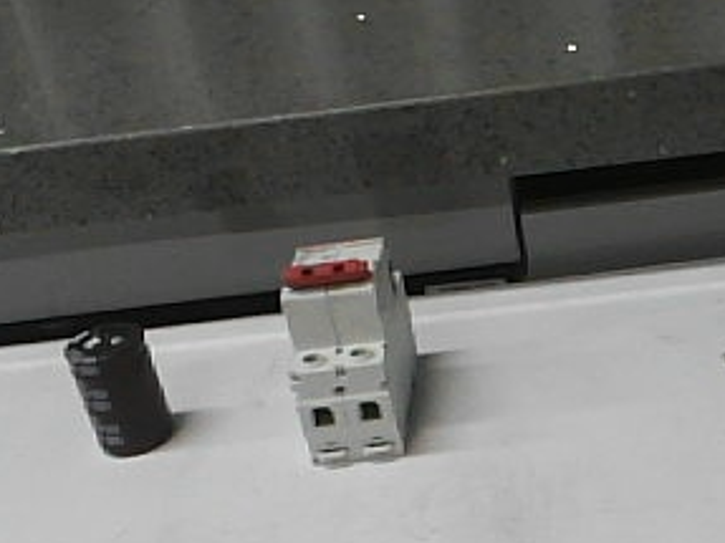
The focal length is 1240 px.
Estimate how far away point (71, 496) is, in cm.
47.8
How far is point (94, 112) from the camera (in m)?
0.568
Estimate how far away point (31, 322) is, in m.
0.602
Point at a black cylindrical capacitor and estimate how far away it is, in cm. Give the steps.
Position in the image: (112, 364)
Edges: (97, 325), (141, 452)
Span in the image = √((141 - 97)² + (452 - 325)²) = 134 px
Physical span ≈ 5.3 cm
Depth = focal length · physical span / span in the image = 1240 · 5.3 / 134 = 49.0 cm
